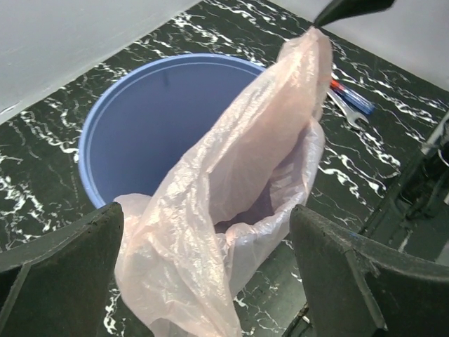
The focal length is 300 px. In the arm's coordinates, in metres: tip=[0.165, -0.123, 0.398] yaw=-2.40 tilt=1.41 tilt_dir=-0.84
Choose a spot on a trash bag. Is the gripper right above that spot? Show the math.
Trash bag: at (205, 229)
Where the gripper would land: (204, 242)
Error right in the image ≈ 0.001 m
Error up in the image ≈ 0.009 m
Image right, in the arm's axes = (cos(yaw), sin(yaw)) = (cos(-2.40), sin(-2.40)) = (-0.737, -0.675)
Image up, in the arm's axes = (-sin(yaw), cos(yaw)) = (0.675, -0.737)
Move = error right × image right + error up × image up = 0.001 × (-0.737, -0.675) + 0.009 × (0.675, -0.737) = (0.005, -0.007) m
New position = tip + move = (0.165, -0.123) + (0.005, -0.007) = (0.170, -0.130) m
Distance to move = √(0.005² + (-0.007)²) = 0.009 m
Lined up (within 0.02 m)? 0.009 < 0.02, so yes
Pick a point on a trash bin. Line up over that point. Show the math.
Trash bin: at (156, 111)
Where the gripper would land: (204, 242)
Error right in the image ≈ -0.065 m
Error up in the image ≈ 0.218 m
Image right, in the arm's axes = (cos(yaw), sin(yaw)) = (cos(-2.40), sin(-2.40)) = (-0.737, -0.675)
Image up, in the arm's axes = (-sin(yaw), cos(yaw)) = (0.675, -0.737)
Move = error right × image right + error up × image up = -0.065 × (-0.737, -0.675) + 0.218 × (0.675, -0.737) = (0.195, -0.117) m
New position = tip + move = (0.165, -0.123) + (0.195, -0.117) = (0.360, -0.240) m
Distance to move = √(0.195² + (-0.117)²) = 0.227 m
Lined up to begin with (within 0.02 m)? 0.227 ≥ 0.02, so no
